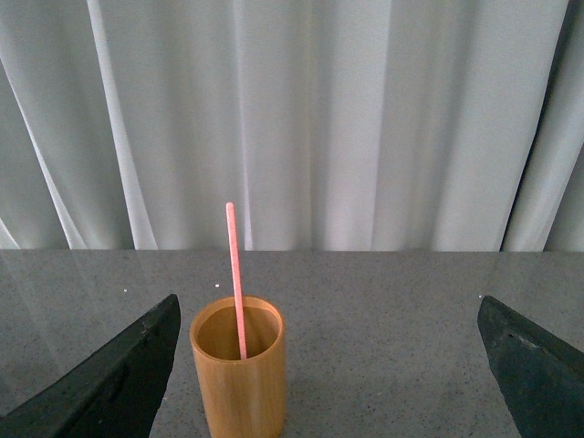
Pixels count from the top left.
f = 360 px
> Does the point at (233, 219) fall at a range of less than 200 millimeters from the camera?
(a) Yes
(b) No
(b) No
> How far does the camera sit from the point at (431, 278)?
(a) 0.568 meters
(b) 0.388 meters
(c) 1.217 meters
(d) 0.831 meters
(a) 0.568 meters
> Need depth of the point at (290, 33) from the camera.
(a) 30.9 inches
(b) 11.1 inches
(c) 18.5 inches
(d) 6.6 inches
(c) 18.5 inches
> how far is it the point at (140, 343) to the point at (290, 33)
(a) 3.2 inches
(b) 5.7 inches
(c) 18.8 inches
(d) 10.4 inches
(c) 18.8 inches
